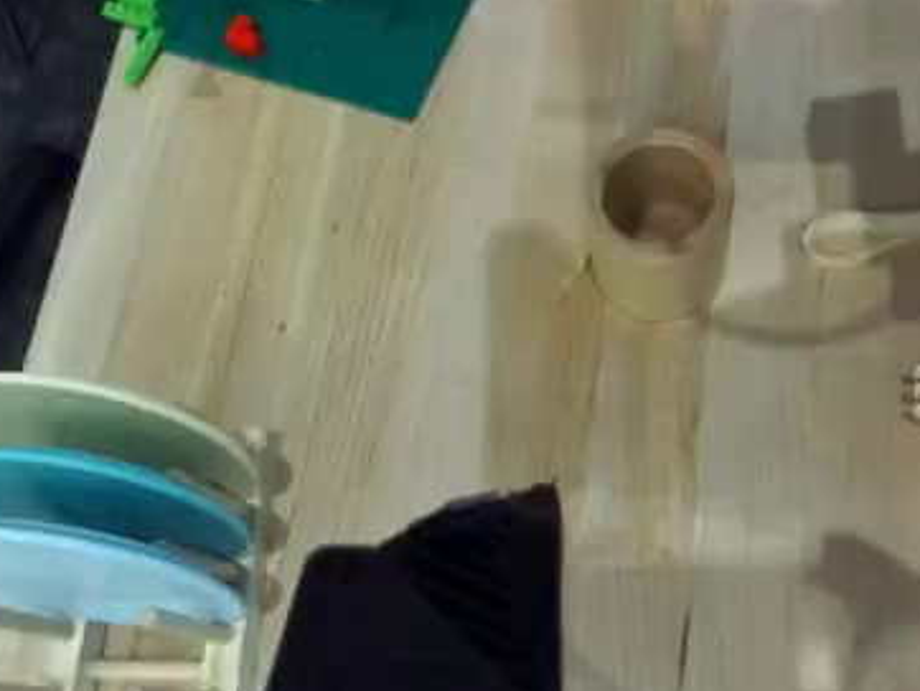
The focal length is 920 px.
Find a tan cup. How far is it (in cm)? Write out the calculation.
Location: (664, 194)
Endpoints: (652, 319), (670, 130)
Apparent size = √((670 - 652)² + (319 - 130)²) = 190 px
Actual size ≈ 7.7 cm
Depth = focal length × actual size / apparent size = 920 × 7.7 / 190 = 37.3 cm
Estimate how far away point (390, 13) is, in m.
0.463
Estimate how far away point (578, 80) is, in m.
0.443
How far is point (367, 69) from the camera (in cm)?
45.5
